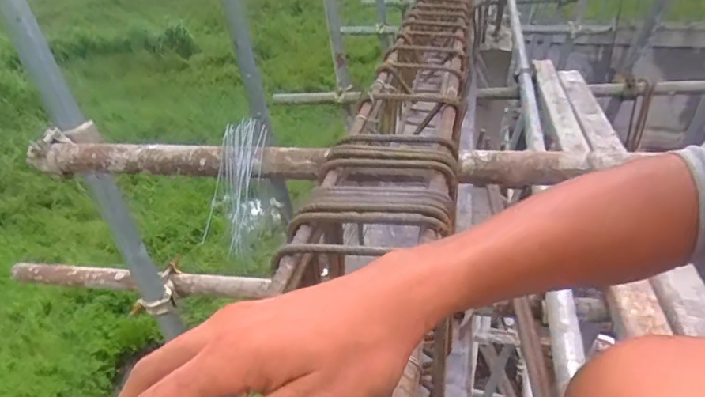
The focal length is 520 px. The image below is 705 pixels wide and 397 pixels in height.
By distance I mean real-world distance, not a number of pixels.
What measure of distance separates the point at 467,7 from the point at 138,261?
1.00 m

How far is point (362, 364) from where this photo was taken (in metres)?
0.24

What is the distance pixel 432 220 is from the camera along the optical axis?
521mm

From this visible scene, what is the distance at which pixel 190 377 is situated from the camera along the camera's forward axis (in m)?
0.23

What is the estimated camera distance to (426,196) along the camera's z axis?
1.806 ft

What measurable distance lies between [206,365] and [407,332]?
94 mm

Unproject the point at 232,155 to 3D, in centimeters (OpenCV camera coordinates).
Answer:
(-17.9, -6.5, 78.1)

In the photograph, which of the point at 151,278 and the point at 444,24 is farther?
the point at 444,24

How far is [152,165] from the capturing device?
2.642 ft

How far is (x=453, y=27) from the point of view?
120.6 cm

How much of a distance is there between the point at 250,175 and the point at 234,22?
0.73 metres

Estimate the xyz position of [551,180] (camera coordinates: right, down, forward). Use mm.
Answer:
(267, -24, 702)

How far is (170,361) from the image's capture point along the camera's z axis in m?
0.25

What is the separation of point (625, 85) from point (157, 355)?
1952 millimetres

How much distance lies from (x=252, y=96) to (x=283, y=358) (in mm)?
1282

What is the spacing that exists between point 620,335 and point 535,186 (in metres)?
0.36

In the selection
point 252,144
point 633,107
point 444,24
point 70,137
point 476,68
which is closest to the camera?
point 252,144

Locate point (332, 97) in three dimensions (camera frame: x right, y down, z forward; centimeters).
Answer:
(-8.1, -40.7, 210.5)

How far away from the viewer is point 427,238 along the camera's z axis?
0.53m

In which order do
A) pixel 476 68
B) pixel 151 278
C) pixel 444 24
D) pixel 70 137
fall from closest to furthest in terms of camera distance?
pixel 70 137 < pixel 151 278 < pixel 444 24 < pixel 476 68

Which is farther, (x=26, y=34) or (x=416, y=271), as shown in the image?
(x=26, y=34)

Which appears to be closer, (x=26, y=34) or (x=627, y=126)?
(x=26, y=34)

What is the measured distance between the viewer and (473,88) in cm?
174.7
